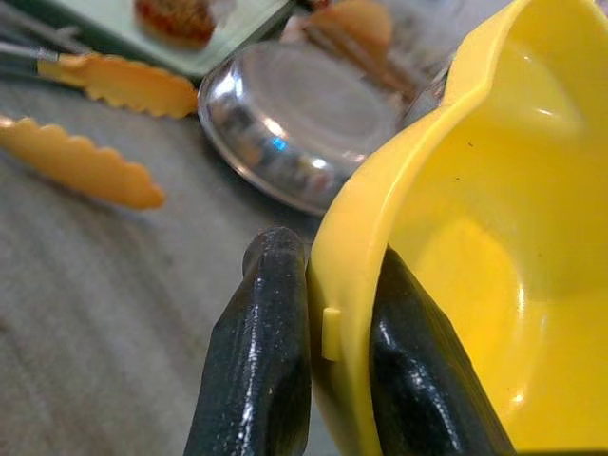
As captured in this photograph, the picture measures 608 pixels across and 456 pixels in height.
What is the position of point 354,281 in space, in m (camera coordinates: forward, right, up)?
(0.063, 0.009, -0.010)

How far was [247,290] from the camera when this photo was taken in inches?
2.60

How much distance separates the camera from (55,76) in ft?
0.733

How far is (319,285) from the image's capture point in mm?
72

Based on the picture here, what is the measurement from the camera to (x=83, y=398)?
0.139m

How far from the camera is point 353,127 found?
25.4cm

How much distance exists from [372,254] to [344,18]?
0.357 m

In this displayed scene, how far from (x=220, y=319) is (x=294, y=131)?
0.599ft

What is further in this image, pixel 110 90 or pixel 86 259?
pixel 110 90

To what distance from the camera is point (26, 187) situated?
182mm

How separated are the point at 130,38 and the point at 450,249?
0.840ft

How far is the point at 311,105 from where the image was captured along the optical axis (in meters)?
0.250

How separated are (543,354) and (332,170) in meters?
0.140

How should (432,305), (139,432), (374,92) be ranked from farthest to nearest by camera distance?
(374,92)
(139,432)
(432,305)

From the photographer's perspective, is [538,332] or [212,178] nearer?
[538,332]

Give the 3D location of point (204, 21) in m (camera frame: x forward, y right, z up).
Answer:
(0.284, -0.072, 0.148)

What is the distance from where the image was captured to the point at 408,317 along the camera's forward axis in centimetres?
5.9

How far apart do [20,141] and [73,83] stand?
0.078 metres

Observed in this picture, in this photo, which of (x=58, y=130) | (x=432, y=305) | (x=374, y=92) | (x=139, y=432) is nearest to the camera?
(x=432, y=305)

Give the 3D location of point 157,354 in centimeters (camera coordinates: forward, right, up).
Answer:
(16.0, -6.1, -5.6)

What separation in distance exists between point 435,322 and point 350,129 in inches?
8.11

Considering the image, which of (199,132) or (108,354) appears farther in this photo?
(199,132)

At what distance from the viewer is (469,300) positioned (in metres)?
0.144
